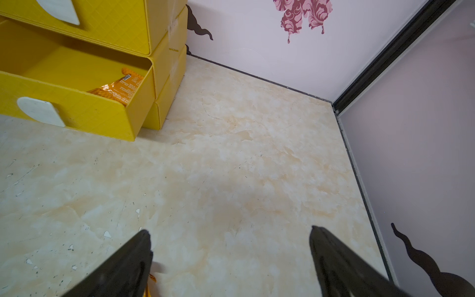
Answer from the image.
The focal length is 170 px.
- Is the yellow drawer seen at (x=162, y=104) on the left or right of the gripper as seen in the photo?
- Looks like left.
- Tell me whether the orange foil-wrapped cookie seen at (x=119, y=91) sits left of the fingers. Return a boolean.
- true
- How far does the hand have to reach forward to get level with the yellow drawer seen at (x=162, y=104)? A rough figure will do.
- 10 in along the approach axis.
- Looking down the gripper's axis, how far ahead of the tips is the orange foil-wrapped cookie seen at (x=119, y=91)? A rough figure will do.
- 8 in or so.
